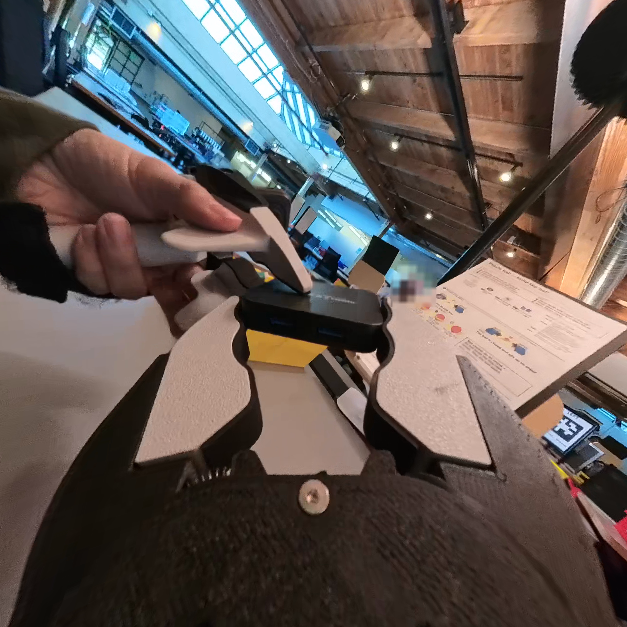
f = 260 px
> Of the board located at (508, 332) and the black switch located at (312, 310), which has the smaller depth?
The black switch, it seems.
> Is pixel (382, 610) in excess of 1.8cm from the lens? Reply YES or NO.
YES
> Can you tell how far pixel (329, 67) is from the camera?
Close to 459.8cm.
